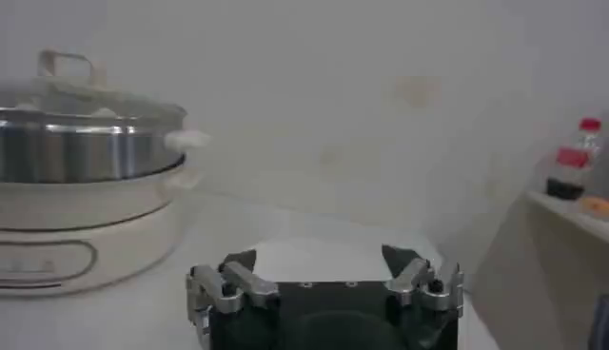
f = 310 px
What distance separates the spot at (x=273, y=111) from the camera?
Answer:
Maybe 69cm.
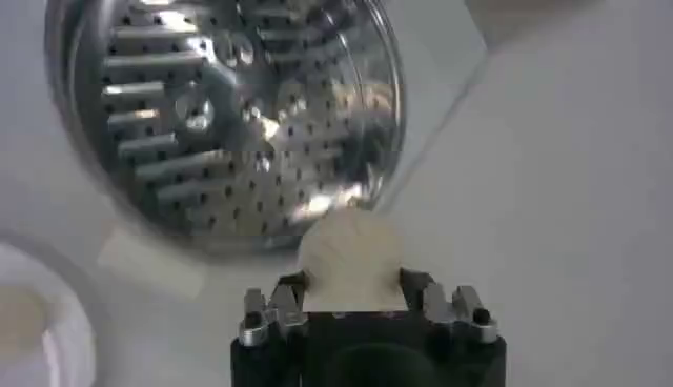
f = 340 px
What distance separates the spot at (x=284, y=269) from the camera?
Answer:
Maybe 52cm.
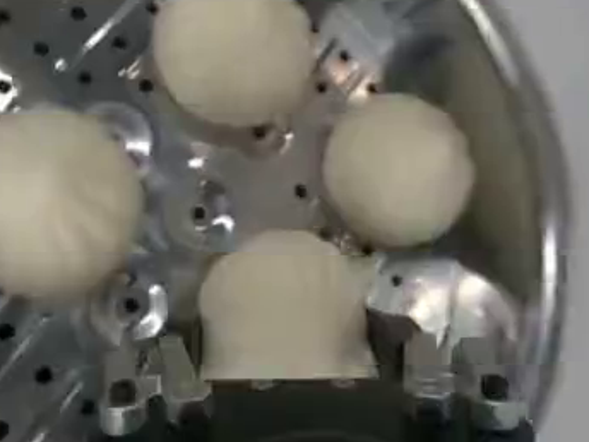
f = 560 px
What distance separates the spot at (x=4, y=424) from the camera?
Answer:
Maybe 22cm.
